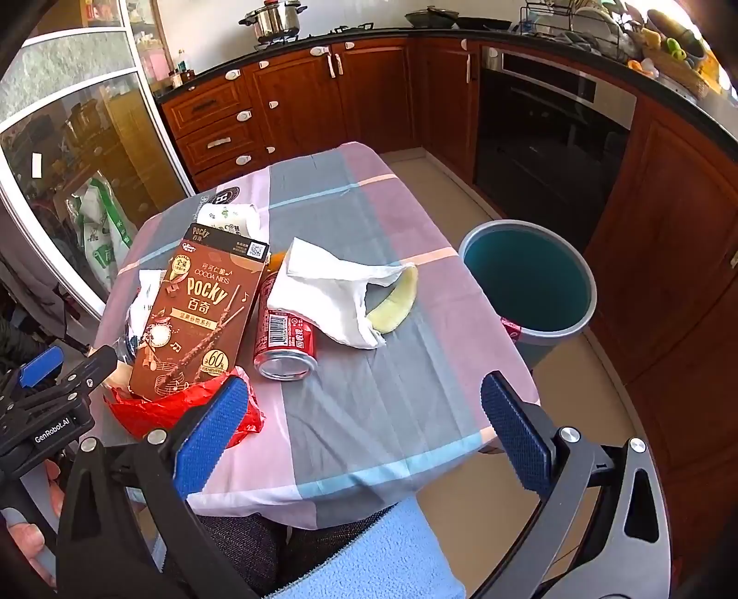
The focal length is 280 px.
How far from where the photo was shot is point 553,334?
0.301 meters

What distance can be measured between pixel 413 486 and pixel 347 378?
116 millimetres

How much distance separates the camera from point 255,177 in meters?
0.544

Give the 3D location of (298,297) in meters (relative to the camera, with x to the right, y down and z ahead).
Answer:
(-0.060, 0.000, 0.251)

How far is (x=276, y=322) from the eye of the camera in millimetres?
234

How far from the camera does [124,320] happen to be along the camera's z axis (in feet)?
1.109

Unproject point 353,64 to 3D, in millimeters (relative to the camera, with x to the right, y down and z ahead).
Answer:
(-51, -1085, 994)

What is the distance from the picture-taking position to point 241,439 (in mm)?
221

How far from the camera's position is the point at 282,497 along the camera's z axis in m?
0.185

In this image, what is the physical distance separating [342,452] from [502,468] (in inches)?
23.18

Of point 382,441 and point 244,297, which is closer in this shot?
point 382,441

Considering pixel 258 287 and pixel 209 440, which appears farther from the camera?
pixel 258 287

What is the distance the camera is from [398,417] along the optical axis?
0.741 feet

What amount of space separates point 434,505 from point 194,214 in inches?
33.69

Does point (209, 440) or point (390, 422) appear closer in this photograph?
point (209, 440)

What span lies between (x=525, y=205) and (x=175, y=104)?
154.3cm

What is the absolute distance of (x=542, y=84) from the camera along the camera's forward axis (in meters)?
0.492
